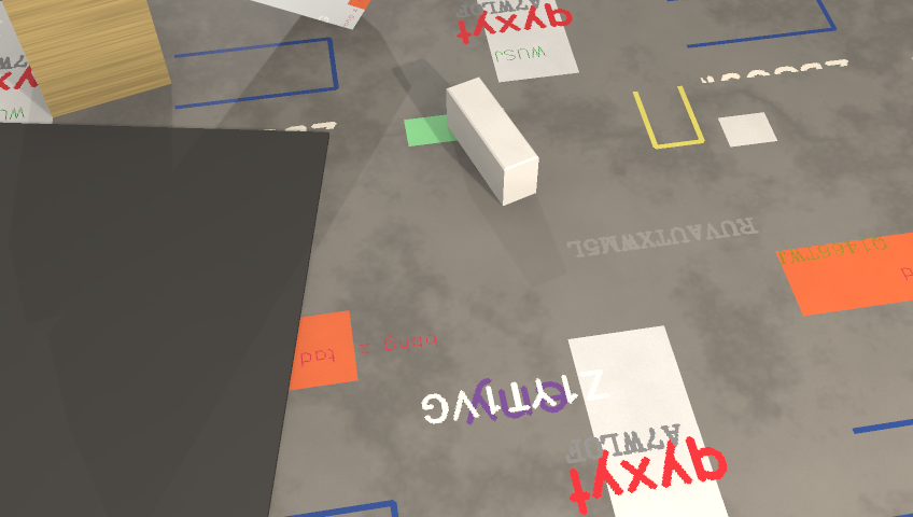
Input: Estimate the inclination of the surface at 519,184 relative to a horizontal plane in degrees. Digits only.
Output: 90
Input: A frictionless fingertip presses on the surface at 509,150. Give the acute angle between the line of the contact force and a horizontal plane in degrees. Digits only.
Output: 90
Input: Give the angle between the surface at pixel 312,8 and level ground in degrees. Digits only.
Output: 90
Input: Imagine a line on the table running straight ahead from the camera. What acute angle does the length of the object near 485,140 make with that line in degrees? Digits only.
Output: 26
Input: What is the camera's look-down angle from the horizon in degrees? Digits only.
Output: 53
